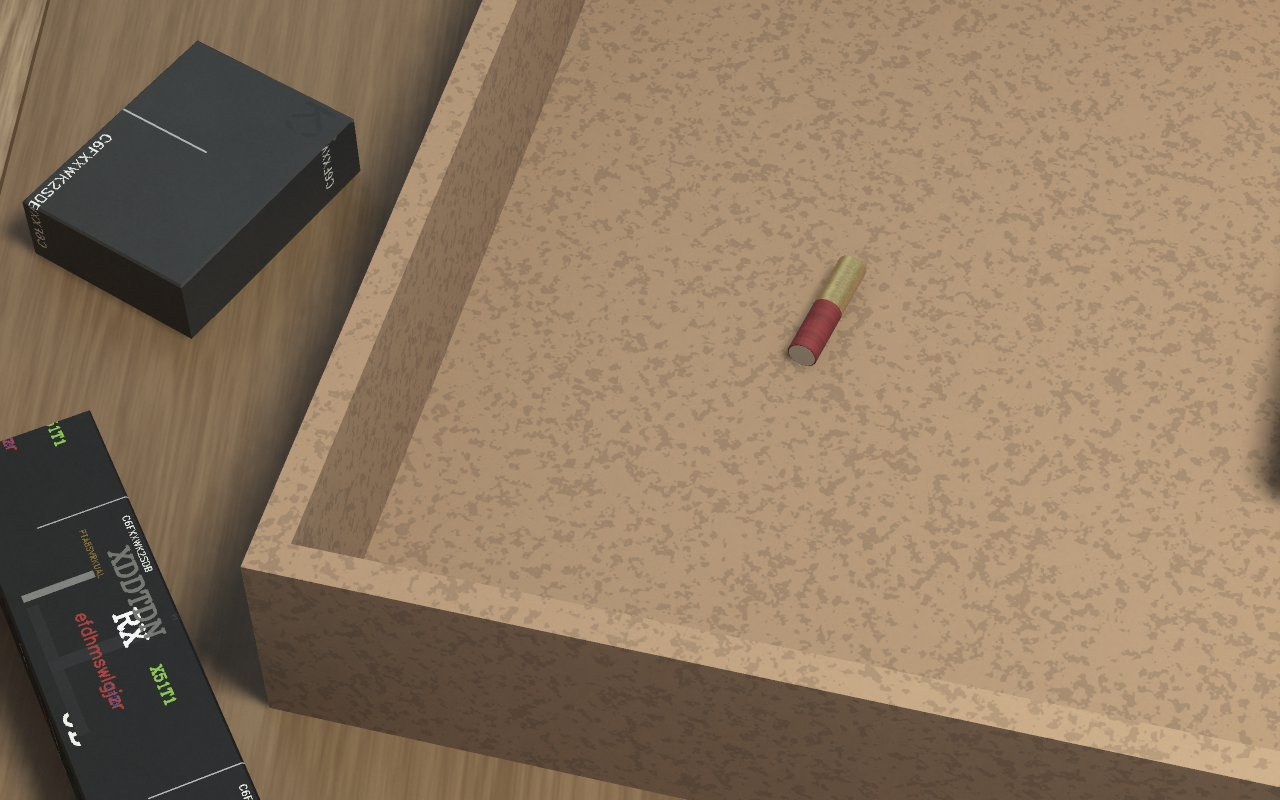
Check if the spot at pixel (74, 697) is closer to camera than the box at (193, 188). (Y/N)

Y

Check if the spot at pixel (178, 783) is closer to camera than the battery at (827, 310). (Y/N)

Y

Check if the spot at pixel (1126, 683) is closer to camera than the spot at pixel (1110, 130). (Y/N)

Y

depth from camera for the spot at pixel (9, 586)

The camera is 938 mm from the spot at pixel (9, 586).

In three-dimensional space, how far apart are the box at (193, 188) and the battery at (827, 310)?

Roughly 222 mm in a straight line.

What distance separates the spot at pixel (178, 783) from the spot at pixel (941, 633)?

The distance is about 243 mm.

How far away from the viewer does the spot at pixel (250, 257) sit?

Somewhere near 1057 mm.

